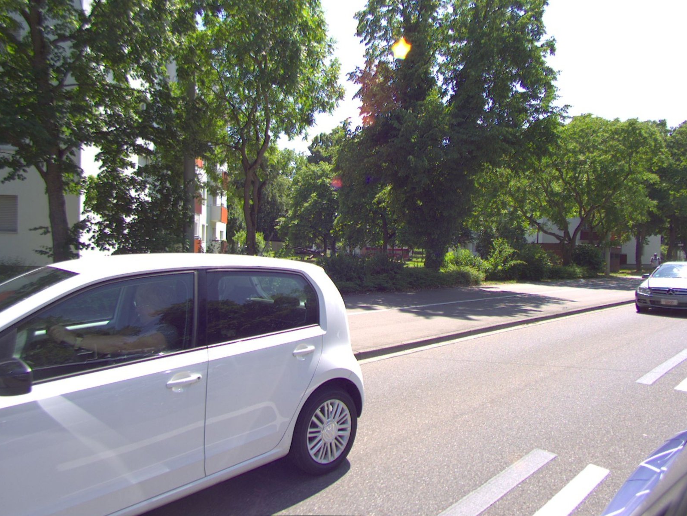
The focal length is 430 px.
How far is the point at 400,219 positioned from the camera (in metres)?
20.5

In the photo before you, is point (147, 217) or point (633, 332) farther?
point (147, 217)

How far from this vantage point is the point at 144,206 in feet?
33.2

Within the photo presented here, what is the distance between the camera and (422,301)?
1179 centimetres

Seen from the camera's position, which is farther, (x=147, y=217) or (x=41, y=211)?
(x=41, y=211)

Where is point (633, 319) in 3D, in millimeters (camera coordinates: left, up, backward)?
(-6841, -1401, -10671)

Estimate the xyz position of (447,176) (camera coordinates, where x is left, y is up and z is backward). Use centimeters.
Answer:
(-401, 304, -1687)

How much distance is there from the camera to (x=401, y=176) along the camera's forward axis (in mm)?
17568

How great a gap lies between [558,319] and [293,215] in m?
47.9

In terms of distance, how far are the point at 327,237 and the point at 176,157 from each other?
40.1 metres

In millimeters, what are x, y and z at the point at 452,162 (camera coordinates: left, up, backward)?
(-3791, 3222, -15258)

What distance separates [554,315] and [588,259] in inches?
782

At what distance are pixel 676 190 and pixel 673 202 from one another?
11.9ft

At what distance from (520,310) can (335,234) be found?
41530 mm

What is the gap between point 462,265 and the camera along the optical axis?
21.3 metres

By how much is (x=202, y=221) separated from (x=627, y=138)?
2607 cm

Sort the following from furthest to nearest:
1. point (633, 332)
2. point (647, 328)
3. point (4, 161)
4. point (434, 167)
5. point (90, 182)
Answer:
point (434, 167) > point (90, 182) > point (647, 328) > point (633, 332) > point (4, 161)

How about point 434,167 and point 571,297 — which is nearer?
point 571,297

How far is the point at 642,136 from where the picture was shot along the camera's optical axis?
24407 millimetres

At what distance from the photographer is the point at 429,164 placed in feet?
46.9

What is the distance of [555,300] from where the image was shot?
13.7m

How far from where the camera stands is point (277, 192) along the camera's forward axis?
6666 cm

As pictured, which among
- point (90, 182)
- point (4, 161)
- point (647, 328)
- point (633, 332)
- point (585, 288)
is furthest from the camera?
point (585, 288)
